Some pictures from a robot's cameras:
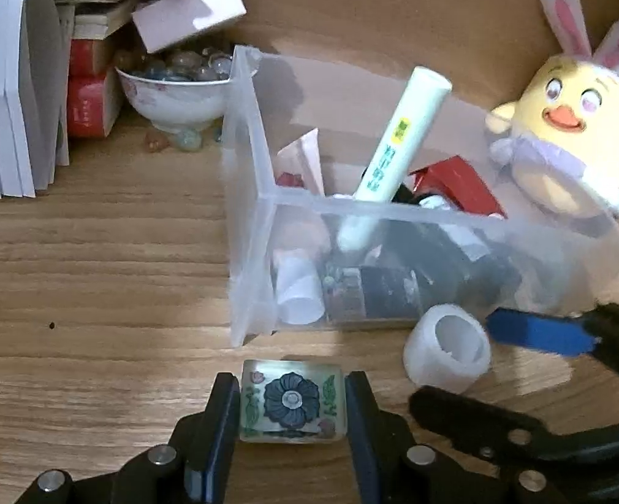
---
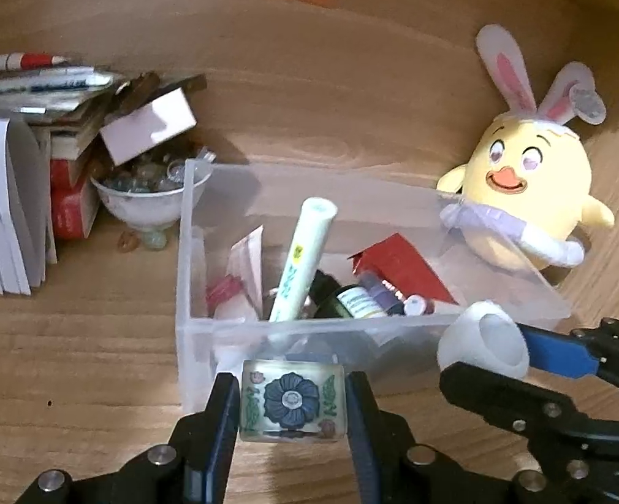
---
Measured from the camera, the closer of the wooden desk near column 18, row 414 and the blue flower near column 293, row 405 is the blue flower.
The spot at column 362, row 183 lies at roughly 11.9 in from the camera.
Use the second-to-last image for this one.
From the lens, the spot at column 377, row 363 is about 6.5 in away.
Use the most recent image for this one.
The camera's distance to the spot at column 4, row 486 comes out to 4.5 in.
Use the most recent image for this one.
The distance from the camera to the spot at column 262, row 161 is 15.2 in.
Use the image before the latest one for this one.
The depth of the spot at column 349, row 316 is 6.5 in.
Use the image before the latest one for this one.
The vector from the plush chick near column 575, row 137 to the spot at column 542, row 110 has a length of 1.9 in.
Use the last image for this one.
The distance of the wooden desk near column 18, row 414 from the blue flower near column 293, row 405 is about 6.6 in.
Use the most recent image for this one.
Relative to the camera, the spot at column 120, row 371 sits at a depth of 7.7 in.
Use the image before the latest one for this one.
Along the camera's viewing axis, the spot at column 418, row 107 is 5.0 in out.
